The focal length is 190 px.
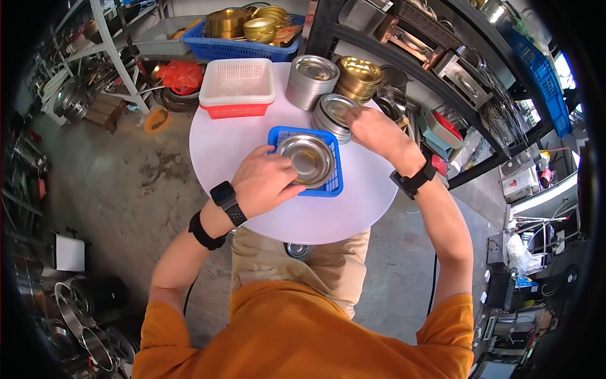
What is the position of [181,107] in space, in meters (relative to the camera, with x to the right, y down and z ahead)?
(-0.819, -0.578, 1.096)

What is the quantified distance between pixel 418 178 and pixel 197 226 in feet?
1.164

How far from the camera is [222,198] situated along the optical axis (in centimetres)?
25.8

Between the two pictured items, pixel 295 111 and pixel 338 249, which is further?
pixel 338 249

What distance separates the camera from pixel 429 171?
10.18 inches

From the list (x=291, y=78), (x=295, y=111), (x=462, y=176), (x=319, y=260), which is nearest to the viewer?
(x=291, y=78)

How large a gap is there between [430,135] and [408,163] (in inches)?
35.23

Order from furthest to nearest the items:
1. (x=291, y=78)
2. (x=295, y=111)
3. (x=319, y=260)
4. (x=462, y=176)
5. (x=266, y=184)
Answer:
1. (x=462, y=176)
2. (x=319, y=260)
3. (x=295, y=111)
4. (x=291, y=78)
5. (x=266, y=184)

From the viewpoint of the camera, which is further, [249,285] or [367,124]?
[249,285]

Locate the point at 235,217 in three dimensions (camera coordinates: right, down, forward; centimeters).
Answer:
(-9.0, 3.9, 26.4)

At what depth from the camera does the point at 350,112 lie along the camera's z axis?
13.44 inches

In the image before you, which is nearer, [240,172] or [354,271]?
[240,172]

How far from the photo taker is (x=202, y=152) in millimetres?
396

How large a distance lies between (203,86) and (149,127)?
4.042 ft

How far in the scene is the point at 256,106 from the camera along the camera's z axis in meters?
0.412

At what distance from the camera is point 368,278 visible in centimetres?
103.6

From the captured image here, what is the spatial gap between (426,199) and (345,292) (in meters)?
0.359

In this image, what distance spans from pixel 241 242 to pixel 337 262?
294 mm

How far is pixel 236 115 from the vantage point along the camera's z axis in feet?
1.406

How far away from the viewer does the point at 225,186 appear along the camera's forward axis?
269mm

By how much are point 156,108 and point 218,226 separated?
1.566 metres

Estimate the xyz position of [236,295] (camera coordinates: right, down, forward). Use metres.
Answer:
(-0.172, 0.296, 0.464)

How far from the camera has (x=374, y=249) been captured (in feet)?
3.655
